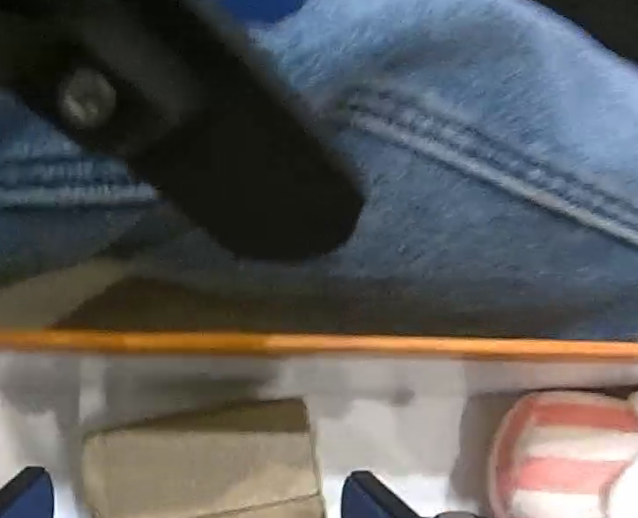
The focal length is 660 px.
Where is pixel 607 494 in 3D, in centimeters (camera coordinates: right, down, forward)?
(8.6, 6.4, 16.7)

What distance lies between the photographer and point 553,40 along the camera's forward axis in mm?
153

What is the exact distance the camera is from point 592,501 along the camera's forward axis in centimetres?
16.9

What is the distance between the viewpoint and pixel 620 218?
6.18 inches

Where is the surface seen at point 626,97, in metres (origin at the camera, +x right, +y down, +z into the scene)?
(0.085, -0.046, 0.163)

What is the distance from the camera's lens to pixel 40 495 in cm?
11.1

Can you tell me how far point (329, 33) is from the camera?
0.126 metres

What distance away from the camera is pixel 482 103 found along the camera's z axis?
14.2cm

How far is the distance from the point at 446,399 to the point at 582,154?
93 millimetres

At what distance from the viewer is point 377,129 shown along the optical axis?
0.137 metres

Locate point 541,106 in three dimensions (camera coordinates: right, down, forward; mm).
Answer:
(54, -37, 148)

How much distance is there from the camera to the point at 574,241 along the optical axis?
0.157 metres

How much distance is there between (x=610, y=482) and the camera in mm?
168
